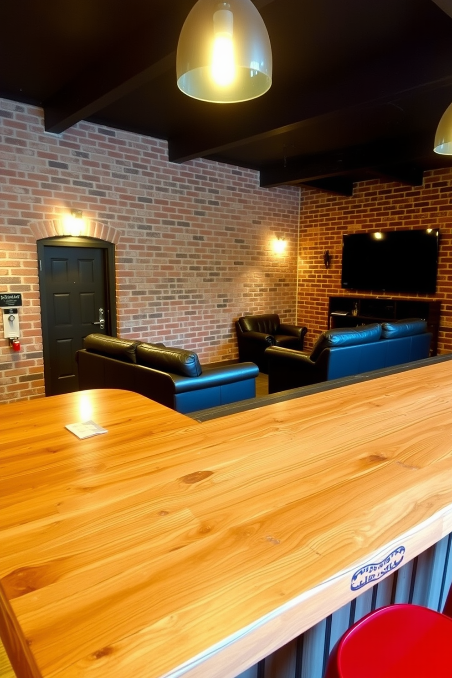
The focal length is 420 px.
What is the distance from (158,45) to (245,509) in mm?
2819

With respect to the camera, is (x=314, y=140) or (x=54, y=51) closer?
(x=54, y=51)

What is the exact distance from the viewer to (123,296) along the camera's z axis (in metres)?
4.80

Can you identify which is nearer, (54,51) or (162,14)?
(162,14)

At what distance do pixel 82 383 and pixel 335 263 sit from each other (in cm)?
440

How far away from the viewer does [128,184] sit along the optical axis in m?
4.71

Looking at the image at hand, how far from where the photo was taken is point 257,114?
380cm

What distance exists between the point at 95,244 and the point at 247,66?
3.61 m

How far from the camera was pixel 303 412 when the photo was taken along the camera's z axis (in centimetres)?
133

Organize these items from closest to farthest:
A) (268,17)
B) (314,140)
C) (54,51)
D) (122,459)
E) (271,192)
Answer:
(122,459) < (268,17) < (54,51) < (314,140) < (271,192)

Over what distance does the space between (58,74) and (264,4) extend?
210 centimetres

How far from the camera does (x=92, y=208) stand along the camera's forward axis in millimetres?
4457

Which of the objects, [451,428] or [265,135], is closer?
[451,428]

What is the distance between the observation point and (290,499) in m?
0.81

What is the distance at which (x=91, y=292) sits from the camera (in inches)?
183

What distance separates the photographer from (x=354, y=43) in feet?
9.14

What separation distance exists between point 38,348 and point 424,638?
4169 mm

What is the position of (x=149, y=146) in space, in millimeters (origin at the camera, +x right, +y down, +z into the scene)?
(-883, -2221, 4812)

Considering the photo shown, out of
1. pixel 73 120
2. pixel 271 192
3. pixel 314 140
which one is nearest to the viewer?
pixel 73 120

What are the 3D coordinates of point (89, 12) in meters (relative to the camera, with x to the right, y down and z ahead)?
(-0.83, -1.98, 2.53)

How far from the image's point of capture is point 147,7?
2469 millimetres

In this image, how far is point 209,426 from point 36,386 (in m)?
3.60

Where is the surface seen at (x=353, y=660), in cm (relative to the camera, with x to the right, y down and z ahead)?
(22, 55, 71)
